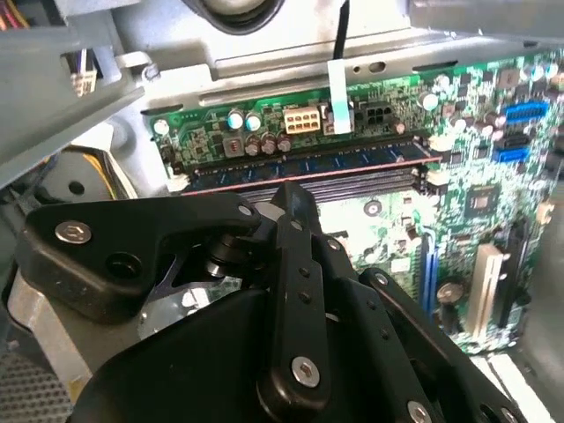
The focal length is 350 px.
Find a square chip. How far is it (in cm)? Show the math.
Position in the image: (482, 197)
Opposite edges: (465, 201), (498, 201)
Apparent size = 498 - 465 = 33 px
Real size ~ 2.2 cm
Depth = focal length * real size / apparent size = 350 * 2.2 / 33 = 23.3 cm
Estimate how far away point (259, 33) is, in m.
0.188
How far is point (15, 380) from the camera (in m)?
0.164
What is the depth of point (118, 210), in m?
0.081
